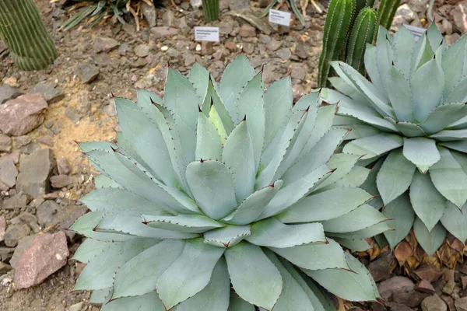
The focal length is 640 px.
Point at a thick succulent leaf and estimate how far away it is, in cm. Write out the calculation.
Position in the image: (254, 113)
Edge pixels: (252, 78), (257, 169)
Apparent size = sqrt((257 - 252)^2 + (169 - 78)^2) = 91 px
True size: about 14.5 cm
Depth = focal length * true size / apparent size = 640 * 14.5 / 91 = 102.0 cm
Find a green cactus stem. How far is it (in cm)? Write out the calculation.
Position in the image: (362, 37)
Edge pixels: (353, 67), (370, 8)
Apparent size = sqrt((370 - 353)^2 + (67 - 8)^2) = 61 px
True size: about 13.8 cm
Depth = focal length * true size / apparent size = 640 * 13.8 / 61 = 144.8 cm
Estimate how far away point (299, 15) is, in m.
1.84
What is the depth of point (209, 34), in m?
1.74
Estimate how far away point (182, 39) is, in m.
1.79
